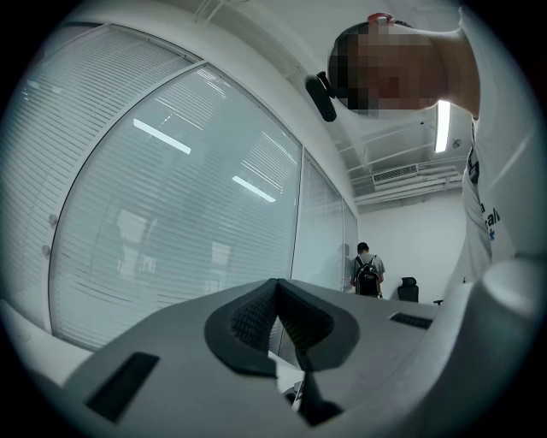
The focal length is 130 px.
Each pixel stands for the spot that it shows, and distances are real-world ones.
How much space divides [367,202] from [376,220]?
421 millimetres

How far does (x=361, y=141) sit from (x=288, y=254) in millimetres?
2199

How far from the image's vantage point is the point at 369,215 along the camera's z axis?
233.3 cm

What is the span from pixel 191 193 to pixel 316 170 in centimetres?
114.5

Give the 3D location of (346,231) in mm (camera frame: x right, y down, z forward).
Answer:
(1009, 198, 1665)

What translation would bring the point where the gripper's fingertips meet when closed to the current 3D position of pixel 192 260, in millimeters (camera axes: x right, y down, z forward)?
(-303, 103, 299)

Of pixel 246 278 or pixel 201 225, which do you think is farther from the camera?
pixel 246 278

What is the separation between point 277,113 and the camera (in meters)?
0.859

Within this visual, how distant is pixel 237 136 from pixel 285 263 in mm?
760

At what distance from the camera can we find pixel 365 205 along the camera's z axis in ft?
8.054

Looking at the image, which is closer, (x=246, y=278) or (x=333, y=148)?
(x=246, y=278)

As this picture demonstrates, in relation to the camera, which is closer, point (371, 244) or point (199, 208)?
point (199, 208)

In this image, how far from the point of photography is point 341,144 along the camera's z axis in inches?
76.83

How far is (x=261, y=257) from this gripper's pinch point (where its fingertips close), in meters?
0.537

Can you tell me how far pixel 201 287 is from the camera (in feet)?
1.357

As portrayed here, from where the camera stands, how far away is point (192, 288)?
39.1cm

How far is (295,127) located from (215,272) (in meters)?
1.284

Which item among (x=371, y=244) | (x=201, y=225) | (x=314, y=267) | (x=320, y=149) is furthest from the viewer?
(x=371, y=244)

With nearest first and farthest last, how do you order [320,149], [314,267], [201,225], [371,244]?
[201,225] → [314,267] → [320,149] → [371,244]

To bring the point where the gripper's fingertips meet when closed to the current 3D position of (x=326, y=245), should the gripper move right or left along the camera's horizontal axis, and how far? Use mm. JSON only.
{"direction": "right", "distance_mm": 463}

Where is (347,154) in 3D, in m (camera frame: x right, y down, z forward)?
(1.354, -1.170, 2.075)

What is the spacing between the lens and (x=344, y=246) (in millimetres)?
1525

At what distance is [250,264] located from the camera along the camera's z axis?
22.65 inches

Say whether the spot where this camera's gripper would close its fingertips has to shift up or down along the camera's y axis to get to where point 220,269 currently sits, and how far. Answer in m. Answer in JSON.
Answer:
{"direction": "down", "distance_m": 0.158}

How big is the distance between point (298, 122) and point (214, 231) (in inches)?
50.90

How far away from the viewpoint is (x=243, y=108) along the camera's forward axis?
25.66 inches

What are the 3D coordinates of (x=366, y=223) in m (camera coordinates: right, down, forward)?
(1.877, 0.131, 2.319)
